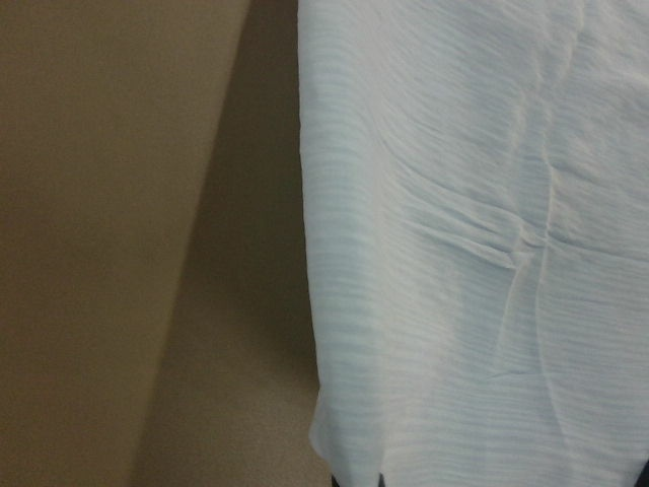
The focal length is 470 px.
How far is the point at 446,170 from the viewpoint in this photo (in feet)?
0.826

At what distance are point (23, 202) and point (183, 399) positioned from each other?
0.108m

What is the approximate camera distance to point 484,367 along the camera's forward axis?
252mm

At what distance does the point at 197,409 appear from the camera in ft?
0.706

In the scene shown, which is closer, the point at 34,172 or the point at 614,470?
the point at 34,172

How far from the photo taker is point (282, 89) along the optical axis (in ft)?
0.751

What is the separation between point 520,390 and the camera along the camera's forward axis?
26.2 cm

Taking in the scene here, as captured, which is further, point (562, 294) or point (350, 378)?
point (562, 294)

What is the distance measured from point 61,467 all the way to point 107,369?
4.3 cm

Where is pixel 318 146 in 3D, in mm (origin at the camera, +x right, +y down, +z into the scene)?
(-2, -39, 183)

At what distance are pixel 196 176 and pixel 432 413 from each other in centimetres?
16.6

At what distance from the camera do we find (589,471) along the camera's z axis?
283 millimetres

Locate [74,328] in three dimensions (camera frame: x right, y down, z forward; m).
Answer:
(-0.106, 0.035, 0.200)

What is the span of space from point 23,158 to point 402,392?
0.198 meters

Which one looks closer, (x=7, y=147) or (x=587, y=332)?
(x=7, y=147)

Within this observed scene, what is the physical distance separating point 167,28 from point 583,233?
25.3cm

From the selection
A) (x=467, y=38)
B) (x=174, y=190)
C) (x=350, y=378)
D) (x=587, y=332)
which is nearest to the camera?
(x=350, y=378)

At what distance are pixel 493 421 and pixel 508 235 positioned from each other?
0.102 m

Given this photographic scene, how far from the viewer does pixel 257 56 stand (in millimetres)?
225

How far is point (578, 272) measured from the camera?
28.1cm

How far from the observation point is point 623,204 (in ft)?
0.957

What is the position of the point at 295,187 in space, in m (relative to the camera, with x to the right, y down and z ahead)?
(-0.014, -0.029, 0.232)

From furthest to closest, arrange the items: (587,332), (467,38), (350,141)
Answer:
(587,332) → (467,38) → (350,141)
